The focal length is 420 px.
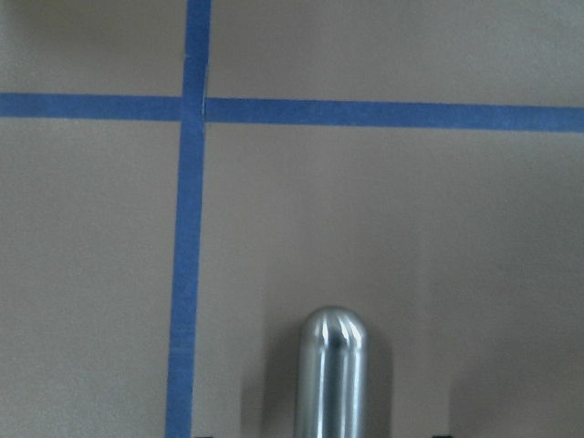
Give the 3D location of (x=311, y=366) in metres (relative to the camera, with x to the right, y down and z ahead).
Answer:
(0.006, 0.049, 0.145)

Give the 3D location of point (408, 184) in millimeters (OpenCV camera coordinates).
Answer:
(44, -14, 160)

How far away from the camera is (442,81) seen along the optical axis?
0.530 ft

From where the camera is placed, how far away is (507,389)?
15.5 centimetres

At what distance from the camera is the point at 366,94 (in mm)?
162

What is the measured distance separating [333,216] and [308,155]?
25 mm

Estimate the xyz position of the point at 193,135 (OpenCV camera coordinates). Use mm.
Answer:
(-38, -33, 164)

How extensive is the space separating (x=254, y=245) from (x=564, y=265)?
11.5 cm

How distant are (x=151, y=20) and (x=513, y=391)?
0.645 ft

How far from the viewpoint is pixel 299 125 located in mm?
162

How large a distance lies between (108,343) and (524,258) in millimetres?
159

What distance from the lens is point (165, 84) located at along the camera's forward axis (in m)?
0.165

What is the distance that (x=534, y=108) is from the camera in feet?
0.524

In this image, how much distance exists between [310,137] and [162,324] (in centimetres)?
9.0

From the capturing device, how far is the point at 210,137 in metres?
0.163

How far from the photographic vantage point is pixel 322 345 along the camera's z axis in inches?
5.65

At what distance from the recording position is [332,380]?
0.468 feet

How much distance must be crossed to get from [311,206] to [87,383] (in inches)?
4.25
